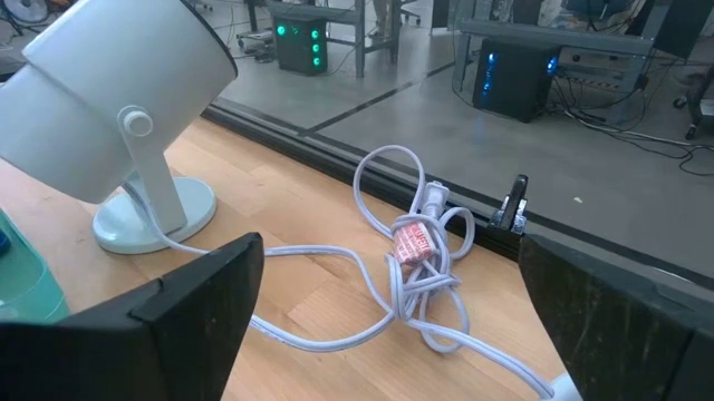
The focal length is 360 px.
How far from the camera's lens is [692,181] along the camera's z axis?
1.925 metres

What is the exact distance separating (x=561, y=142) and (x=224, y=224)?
2.480 metres

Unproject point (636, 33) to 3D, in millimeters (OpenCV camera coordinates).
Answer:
(1902, -1145, 2443)

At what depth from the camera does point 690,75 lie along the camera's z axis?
9.103 feet

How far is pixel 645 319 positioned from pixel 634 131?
9.672ft

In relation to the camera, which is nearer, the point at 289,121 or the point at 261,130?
the point at 261,130

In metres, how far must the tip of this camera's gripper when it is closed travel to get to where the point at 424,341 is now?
0.140

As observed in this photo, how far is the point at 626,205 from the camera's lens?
5.781 feet

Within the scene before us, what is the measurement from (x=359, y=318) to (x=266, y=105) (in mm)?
2843

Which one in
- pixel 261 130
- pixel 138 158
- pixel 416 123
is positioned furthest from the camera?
pixel 416 123

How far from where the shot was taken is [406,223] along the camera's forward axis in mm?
257

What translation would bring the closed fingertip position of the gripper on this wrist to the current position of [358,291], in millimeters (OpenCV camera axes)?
(-10, 46, 152)

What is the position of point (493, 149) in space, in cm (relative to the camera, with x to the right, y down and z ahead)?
(84.4, -32.2, 224.1)

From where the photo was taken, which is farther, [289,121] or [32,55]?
[289,121]

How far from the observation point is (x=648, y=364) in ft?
0.206

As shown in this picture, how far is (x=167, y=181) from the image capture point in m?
0.285

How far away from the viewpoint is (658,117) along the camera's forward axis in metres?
2.526

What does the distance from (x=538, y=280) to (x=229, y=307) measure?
0.262 ft

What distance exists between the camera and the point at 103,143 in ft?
0.805

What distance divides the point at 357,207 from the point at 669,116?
315.9 centimetres

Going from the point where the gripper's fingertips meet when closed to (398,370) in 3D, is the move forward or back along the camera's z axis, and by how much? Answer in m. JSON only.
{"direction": "forward", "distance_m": 0.103}

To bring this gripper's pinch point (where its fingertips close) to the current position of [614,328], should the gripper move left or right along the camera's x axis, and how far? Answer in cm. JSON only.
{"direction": "right", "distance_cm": 3.9}

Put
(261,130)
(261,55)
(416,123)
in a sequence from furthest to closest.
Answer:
(261,55) > (416,123) > (261,130)

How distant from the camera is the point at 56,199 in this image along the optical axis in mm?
359

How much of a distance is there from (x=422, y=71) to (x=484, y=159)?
154.8 cm

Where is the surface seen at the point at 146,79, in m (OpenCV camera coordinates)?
(-0.144, -0.084, 0.246)

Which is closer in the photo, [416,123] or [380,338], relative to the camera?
[380,338]
